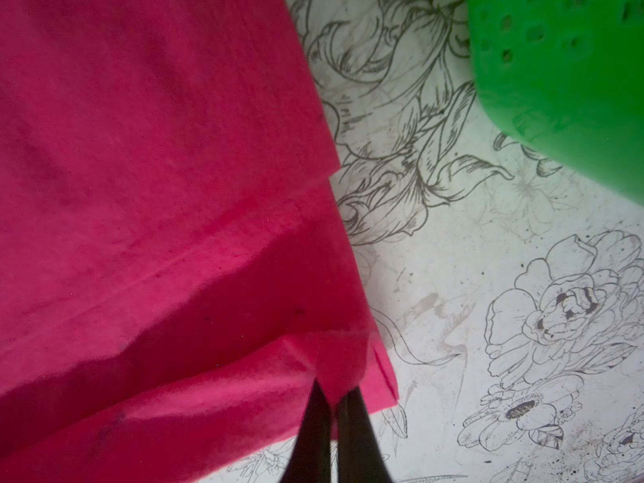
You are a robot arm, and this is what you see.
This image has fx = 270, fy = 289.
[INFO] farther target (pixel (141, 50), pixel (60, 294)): Pixel (60, 294).
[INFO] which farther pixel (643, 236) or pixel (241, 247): Pixel (643, 236).
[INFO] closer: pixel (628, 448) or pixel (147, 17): Pixel (147, 17).
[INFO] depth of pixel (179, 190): 9.7 cm.
